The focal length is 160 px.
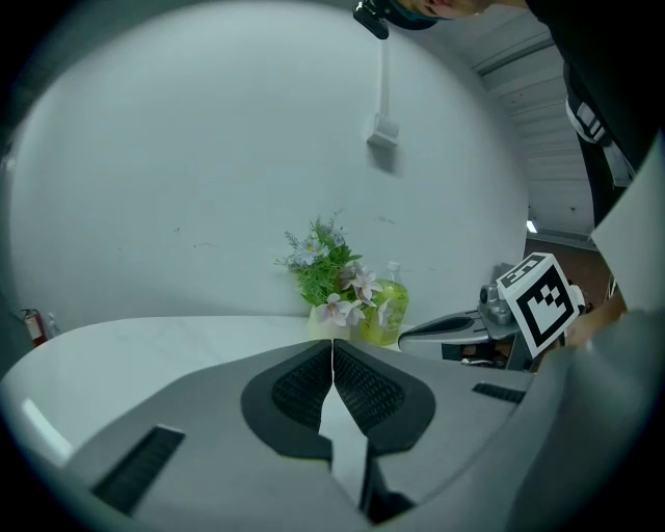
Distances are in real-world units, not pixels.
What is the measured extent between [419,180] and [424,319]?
0.577 m

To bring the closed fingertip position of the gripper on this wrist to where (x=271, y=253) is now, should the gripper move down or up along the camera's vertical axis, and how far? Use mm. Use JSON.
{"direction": "up", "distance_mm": 76}

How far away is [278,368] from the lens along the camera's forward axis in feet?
0.207

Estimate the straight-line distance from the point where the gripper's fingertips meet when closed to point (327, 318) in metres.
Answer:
0.175

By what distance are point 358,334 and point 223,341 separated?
0.326 meters

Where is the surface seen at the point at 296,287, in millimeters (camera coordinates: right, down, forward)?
(-97, 72, 432)

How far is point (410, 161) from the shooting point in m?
0.462

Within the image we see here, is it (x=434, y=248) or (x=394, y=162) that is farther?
(x=434, y=248)

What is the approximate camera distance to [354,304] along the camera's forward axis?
0.277 metres

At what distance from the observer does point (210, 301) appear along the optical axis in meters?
0.368

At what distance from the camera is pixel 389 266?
0.366 meters

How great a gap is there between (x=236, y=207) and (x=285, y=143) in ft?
0.686

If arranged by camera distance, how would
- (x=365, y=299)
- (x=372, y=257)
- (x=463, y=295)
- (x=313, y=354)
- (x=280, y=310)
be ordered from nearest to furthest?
(x=313, y=354) → (x=365, y=299) → (x=280, y=310) → (x=372, y=257) → (x=463, y=295)

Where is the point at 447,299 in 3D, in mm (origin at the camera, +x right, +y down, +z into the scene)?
(562, 186, 653)

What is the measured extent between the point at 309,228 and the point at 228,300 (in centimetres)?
30.1

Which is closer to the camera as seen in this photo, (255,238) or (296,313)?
(255,238)

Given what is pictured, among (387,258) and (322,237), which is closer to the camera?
(322,237)

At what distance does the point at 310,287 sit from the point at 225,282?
25.0cm

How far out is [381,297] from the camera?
0.330m

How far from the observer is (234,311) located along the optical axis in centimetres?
39.2

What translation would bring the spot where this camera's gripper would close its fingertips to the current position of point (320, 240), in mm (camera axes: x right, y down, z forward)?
(-29, -94, 193)

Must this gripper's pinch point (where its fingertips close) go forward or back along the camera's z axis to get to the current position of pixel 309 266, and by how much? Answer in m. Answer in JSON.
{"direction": "forward", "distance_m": 0.198}

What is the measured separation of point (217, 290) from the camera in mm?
370

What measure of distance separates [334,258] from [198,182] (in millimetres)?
394

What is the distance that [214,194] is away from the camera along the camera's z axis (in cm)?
32.6

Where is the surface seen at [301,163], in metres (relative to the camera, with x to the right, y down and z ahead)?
(-0.077, -0.258, 0.373)

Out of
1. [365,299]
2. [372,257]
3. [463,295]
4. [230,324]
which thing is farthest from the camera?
[463,295]
